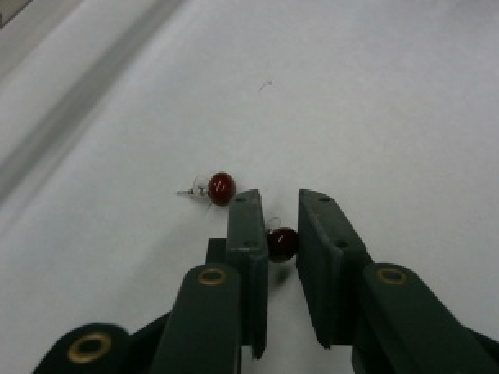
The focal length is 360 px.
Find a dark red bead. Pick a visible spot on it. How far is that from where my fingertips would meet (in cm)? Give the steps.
Where the fingertips would meet: at (280, 219), depth ≈ 11.4 cm
Dark red bead: at (223, 185), depth ≈ 11.7 cm
Ahead = object depth - fingertip depth = 11.7 - 11.4 = 0.3 cm
Right of the fingertips ≈ -1.8 cm
Down from the fingertips ≈ -1.1 cm
Distance = √(ahead² + right² + down²) = √(0.3² + (-1.8)² + (-1.1)²) = 2.1 cm
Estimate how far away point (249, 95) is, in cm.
13.8
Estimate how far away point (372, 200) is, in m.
0.126
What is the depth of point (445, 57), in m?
0.147
